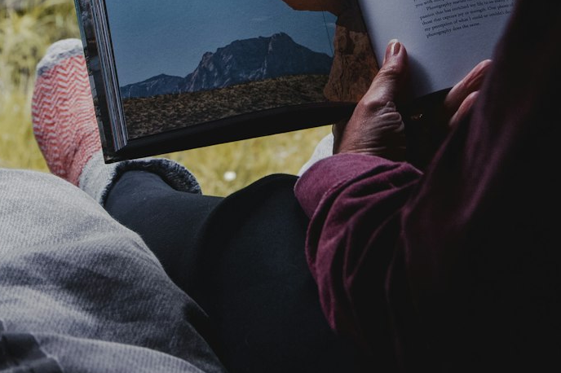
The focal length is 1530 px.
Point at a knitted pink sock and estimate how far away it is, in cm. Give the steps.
Position in the image: (64, 111)
Edge pixels: (60, 41), (70, 182)
Span in the image = sqrt((70 - 60)^2 + (182 - 41)^2) = 141 px
Real span ≈ 14.8 cm
Depth = focal length * real span / span in the image = 1530 * 14.8 / 141 = 160.6 cm
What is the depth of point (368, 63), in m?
1.217
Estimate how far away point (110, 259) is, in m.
1.085
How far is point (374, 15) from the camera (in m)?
1.222
